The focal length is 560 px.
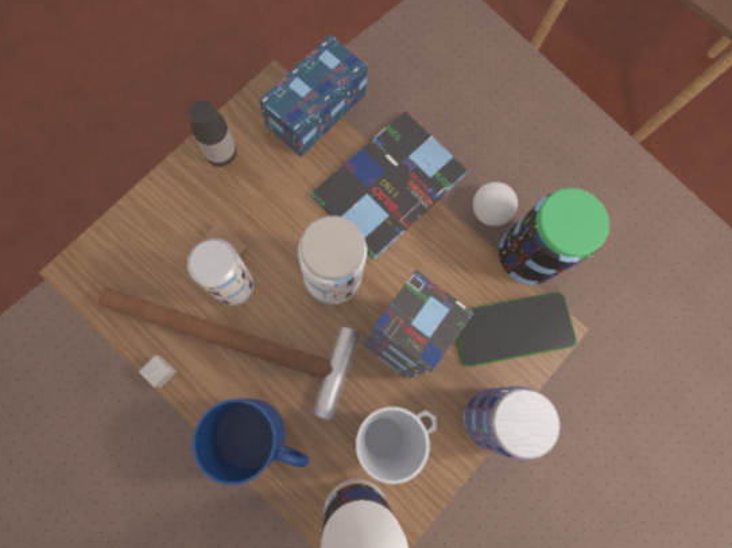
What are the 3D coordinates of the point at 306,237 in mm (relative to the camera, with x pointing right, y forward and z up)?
(-62, 584, 38)

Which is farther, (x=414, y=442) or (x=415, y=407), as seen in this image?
(x=415, y=407)

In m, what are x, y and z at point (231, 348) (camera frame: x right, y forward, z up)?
(-0.165, 0.687, -0.090)

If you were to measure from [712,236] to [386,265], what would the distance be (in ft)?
1.474

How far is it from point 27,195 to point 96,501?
3.487 ft

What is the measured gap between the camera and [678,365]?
0.733m

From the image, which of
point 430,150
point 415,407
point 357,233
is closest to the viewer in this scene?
point 357,233

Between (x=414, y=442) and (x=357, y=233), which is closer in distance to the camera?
(x=357, y=233)

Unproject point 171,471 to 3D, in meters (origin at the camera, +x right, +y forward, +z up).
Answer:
(-0.231, 0.671, -0.235)

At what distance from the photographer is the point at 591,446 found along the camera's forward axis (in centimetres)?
70.5

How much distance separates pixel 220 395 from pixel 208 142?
31.1 cm

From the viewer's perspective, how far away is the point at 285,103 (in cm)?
70.5

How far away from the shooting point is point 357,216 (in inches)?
29.17

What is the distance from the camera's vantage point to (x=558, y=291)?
0.746 m

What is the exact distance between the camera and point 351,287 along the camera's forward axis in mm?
648

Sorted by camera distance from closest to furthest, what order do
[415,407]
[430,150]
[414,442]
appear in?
[414,442], [415,407], [430,150]

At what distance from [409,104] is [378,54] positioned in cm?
9.0

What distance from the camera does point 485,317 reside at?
28.51 inches

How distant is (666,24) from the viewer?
165.3cm

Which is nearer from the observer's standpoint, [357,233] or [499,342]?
[357,233]

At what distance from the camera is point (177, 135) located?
1.493 m

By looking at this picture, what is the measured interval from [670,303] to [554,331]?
0.547 feet

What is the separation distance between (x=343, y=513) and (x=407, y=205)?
39.9 cm
